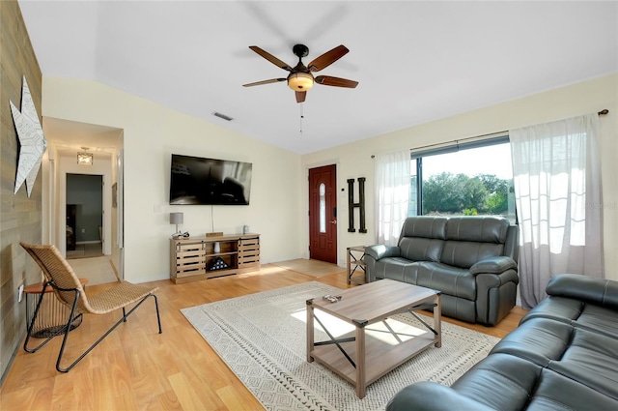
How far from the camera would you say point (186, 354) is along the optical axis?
7.33ft

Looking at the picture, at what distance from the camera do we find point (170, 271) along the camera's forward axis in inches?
183

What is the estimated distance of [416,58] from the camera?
9.31ft

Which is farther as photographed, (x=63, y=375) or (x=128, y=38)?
(x=128, y=38)

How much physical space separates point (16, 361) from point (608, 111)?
5596 millimetres

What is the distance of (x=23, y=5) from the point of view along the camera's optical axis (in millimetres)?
2566

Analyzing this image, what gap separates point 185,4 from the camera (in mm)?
2535

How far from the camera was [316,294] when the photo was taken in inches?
147

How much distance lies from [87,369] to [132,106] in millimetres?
3746

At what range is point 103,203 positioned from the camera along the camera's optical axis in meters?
6.93

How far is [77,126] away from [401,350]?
16.7ft

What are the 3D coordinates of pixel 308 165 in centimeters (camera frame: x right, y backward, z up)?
(-1, -631, 88)

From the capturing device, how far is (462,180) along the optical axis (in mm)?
4012

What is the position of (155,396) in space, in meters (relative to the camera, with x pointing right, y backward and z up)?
(-0.94, -1.73, -1.17)

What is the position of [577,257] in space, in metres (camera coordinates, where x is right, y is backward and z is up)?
(2.77, -2.92, -0.54)

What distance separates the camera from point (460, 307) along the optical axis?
9.22 ft

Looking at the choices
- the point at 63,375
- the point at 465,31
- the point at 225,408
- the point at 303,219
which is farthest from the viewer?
the point at 303,219

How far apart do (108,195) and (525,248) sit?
8263 millimetres

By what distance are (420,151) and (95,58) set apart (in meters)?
4.51

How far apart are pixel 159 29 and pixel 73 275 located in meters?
2.45

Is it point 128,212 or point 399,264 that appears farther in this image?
point 128,212

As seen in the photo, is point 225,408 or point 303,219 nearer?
point 225,408

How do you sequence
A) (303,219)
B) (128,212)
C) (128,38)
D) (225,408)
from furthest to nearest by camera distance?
(303,219) → (128,212) → (128,38) → (225,408)
